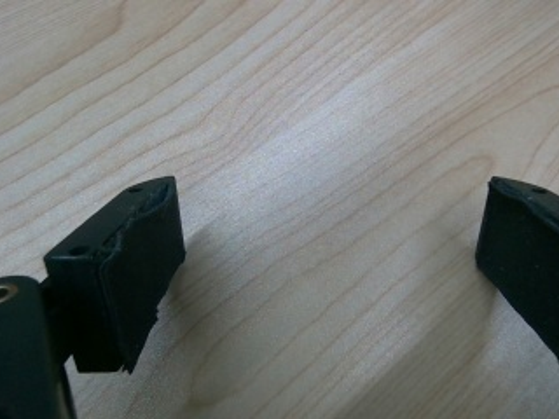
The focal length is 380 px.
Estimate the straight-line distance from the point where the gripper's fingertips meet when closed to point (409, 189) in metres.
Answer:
0.023

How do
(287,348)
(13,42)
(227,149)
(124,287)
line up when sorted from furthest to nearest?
1. (13,42)
2. (227,149)
3. (287,348)
4. (124,287)

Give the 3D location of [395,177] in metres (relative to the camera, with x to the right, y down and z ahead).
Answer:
(0.035, -0.010, 0.112)

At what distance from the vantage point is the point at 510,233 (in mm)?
78

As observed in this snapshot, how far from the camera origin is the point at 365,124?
120 millimetres

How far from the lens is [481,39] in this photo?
0.132 metres

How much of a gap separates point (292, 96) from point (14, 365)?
102mm

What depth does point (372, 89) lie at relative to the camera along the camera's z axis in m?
0.125

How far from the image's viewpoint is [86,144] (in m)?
0.122

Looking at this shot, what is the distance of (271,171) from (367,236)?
0.034m

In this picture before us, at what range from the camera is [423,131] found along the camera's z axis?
11.7 cm

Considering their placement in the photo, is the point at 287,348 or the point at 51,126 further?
the point at 51,126

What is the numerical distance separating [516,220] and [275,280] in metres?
0.059

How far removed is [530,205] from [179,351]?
87 millimetres

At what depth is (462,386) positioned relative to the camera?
0.088 m

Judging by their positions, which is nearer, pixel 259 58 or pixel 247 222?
pixel 247 222

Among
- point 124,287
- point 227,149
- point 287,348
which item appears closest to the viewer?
point 124,287

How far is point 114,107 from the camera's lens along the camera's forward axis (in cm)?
12.7

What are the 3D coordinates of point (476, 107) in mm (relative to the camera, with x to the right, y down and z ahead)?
(65, -34, 120)

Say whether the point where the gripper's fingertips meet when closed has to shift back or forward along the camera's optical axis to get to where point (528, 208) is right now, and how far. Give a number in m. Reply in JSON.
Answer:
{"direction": "back", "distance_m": 0.038}

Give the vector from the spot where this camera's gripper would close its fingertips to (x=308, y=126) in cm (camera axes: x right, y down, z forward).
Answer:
(-0.8, -2.8, 1.0)

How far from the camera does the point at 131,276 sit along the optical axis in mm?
71

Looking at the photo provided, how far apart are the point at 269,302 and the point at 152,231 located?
3.7cm

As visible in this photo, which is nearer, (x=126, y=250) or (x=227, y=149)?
(x=126, y=250)

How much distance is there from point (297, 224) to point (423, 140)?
4.8cm

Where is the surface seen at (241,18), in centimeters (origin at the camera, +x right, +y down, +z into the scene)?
(-1.4, -7.1, 14.1)

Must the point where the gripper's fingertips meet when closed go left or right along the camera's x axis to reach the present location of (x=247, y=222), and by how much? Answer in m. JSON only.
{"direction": "left", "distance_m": 0.026}
